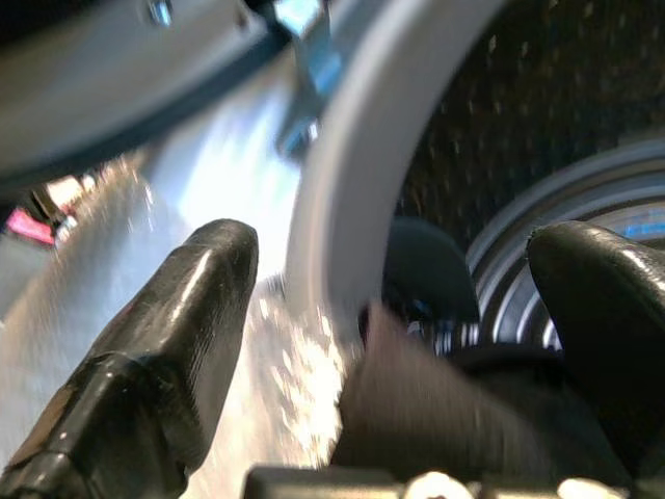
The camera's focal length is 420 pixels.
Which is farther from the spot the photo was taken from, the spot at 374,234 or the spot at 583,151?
The spot at 583,151

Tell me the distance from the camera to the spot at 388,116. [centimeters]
About 19.4 cm

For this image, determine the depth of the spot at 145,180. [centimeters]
About 18.4 cm

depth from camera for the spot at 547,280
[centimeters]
About 9.2 cm

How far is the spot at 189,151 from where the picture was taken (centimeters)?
About 18.5 cm

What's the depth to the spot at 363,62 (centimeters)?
About 18.5 cm

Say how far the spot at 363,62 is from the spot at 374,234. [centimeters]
About 7.9 cm

